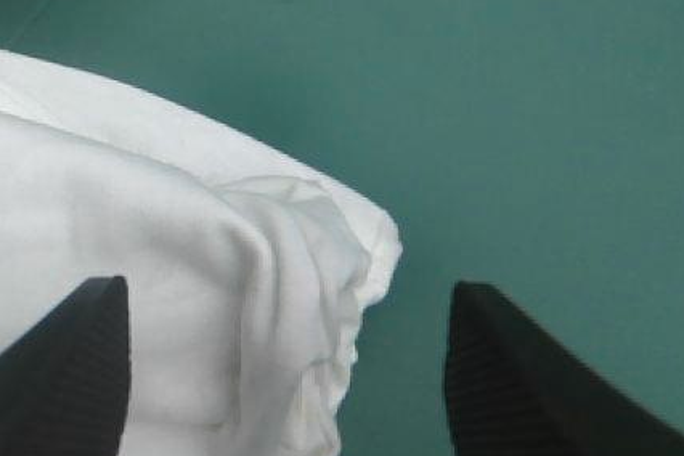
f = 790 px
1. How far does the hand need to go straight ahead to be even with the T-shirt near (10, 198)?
Depth-wise, along the approach, the T-shirt near (10, 198) lies in front of the fingers by 4.6 cm.
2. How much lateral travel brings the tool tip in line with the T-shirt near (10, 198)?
For the fingers to line up with the T-shirt near (10, 198), the hand should shift 5.7 cm to the left.
